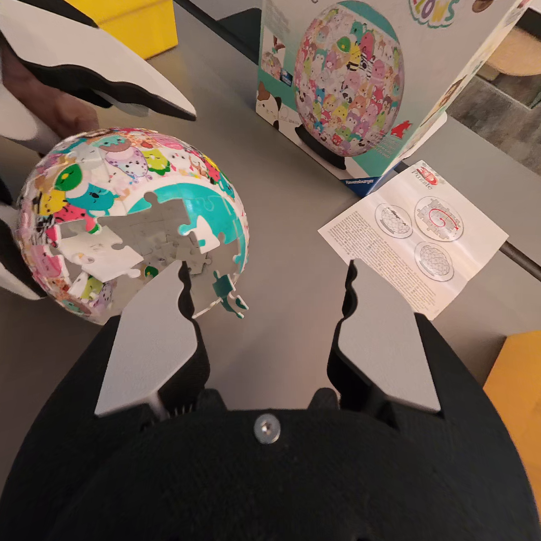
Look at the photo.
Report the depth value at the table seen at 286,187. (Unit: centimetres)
27.5 centimetres
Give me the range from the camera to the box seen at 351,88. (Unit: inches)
8.3 inches
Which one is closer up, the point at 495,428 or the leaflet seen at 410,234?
the point at 495,428
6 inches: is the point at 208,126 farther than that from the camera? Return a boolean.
true
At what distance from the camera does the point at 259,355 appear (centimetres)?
20.5 centimetres
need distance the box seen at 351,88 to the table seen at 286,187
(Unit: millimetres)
109 millimetres
